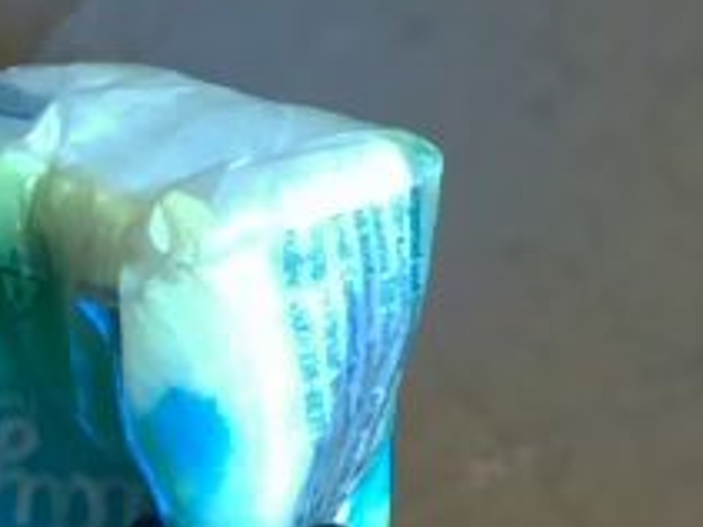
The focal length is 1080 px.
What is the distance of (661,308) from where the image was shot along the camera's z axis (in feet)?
0.752

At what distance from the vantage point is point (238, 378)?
0.080 meters

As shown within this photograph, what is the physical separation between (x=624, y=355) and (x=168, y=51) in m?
0.117

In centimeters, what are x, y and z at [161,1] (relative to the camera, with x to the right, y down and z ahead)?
(-3.7, -5.1, 20.6)

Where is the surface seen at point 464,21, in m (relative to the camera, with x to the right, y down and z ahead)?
(0.020, -0.044, 0.195)

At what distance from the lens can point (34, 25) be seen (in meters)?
0.216

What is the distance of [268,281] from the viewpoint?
0.082m

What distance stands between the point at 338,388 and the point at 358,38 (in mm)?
124

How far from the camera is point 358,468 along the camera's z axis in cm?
9.4

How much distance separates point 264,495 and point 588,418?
7.28 inches

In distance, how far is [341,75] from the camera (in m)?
0.208

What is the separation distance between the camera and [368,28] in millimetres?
200

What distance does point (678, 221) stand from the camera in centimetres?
21.4

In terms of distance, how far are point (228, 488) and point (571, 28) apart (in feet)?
0.442

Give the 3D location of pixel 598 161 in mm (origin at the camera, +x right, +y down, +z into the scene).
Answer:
(46, -20, 209)

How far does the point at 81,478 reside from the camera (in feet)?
0.319
